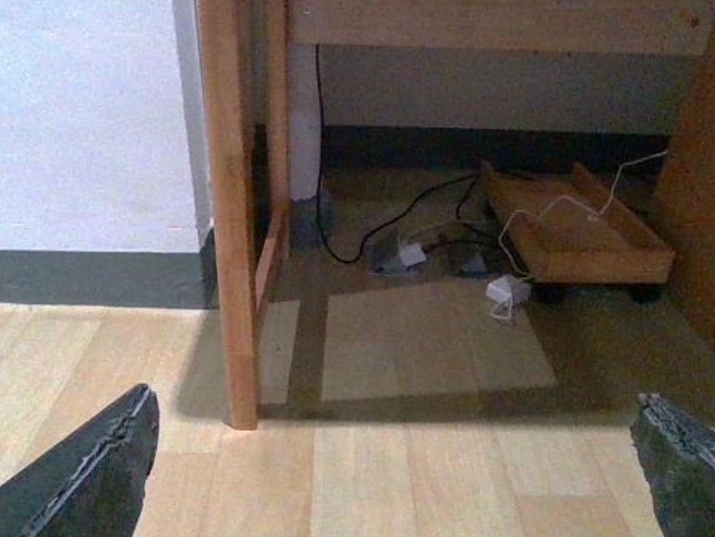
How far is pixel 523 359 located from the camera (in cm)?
92.6

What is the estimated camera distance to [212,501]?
0.670m

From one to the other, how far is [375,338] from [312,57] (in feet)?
1.684

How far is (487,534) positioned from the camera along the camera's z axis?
651 millimetres

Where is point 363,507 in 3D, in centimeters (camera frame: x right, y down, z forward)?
(0.7, 27.4, 67.6)

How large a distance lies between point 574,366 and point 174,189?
707mm

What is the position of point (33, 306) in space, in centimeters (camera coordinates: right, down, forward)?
(-55.0, 6.5, 99.4)

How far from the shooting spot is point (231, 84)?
1.822 ft

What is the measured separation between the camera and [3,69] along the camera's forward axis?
2.880 feet

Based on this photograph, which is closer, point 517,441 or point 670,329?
point 517,441

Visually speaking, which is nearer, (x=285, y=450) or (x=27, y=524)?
(x=27, y=524)

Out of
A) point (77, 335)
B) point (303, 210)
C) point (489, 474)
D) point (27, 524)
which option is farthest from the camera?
point (303, 210)

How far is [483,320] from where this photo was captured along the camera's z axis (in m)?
1.010

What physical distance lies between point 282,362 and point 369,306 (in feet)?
0.673

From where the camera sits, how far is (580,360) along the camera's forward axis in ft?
3.047

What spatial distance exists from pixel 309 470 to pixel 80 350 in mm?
427

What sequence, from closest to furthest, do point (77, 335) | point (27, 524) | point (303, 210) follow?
point (27, 524)
point (77, 335)
point (303, 210)

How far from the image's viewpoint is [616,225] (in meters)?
1.210

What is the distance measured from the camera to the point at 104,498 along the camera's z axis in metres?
0.080

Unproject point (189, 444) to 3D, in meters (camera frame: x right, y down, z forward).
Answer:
(-0.213, 0.223, 0.744)

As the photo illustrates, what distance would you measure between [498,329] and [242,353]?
1.528 feet

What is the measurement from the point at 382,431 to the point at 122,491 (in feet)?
2.382

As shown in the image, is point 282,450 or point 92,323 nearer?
point 282,450
